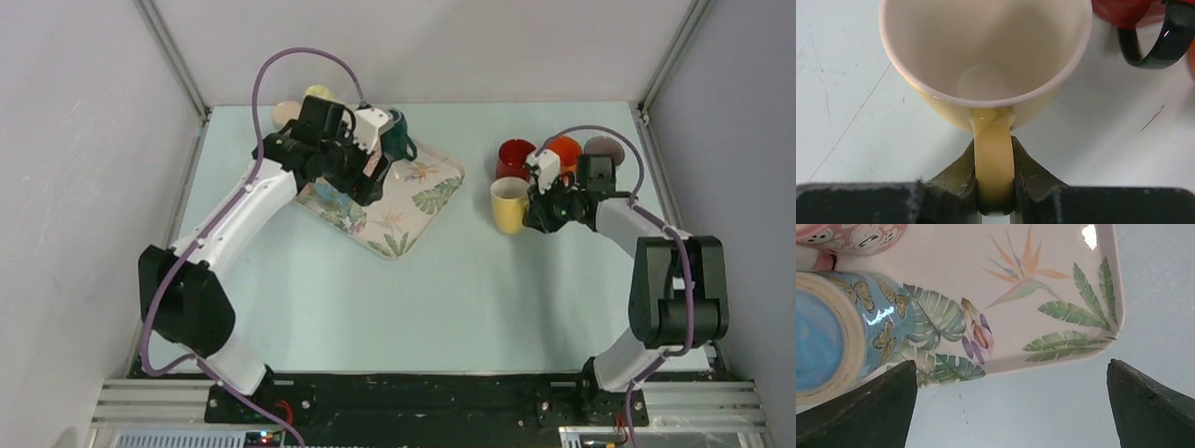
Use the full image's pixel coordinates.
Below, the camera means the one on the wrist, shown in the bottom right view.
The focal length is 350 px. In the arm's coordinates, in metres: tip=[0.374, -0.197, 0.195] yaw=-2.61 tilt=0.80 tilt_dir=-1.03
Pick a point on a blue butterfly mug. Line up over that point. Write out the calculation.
Blue butterfly mug: at (803, 333)
Where the gripper would land: (1016, 330)
Offset right in the picture: about -0.127 m
Offset up in the picture: about 0.010 m
Picture right, in the arm's axes = (cos(yaw), sin(yaw)) = (cos(-2.61), sin(-2.61)) = (-0.862, -0.507)
Picture up, in the arm's axes = (-sin(yaw), cos(yaw)) = (0.507, -0.862)
Move = offset right * picture right + offset up * picture up = -0.127 * (-0.862, -0.507) + 0.010 * (0.507, -0.862) = (0.115, 0.056) m
Goal = tip + move = (0.374, -0.197) + (0.115, 0.056) = (0.489, -0.141) m
Distance to move = sqrt(0.115^2 + 0.056^2) = 0.128 m
Lined up before moving (within 0.02 m)? 0.128 >= 0.02, so no
